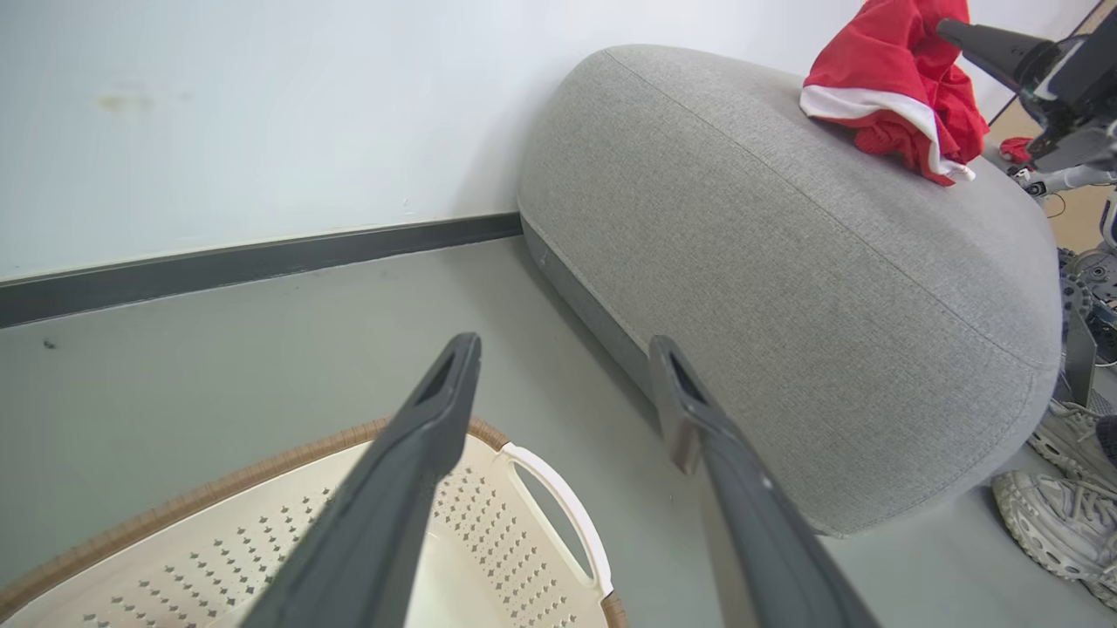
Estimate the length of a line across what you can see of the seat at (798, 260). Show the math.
Real span ≈ 50.3 cm
Edges: (570, 74), (1021, 442)
Span in the image = √((1021 - 570)² + (442 - 74)²) = 582 px
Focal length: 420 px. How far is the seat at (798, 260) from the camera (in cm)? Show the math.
Distance = focal length × real span / span in the image = 420 × 50.3 / 582 = 36.3 cm
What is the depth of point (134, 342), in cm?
36.9
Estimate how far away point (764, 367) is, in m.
0.358
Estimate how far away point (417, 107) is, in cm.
43.4
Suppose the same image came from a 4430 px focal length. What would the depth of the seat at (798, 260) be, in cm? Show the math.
Distance = focal length × real span / span in the image = 4430 × 50.3 / 582 = 382.9 cm
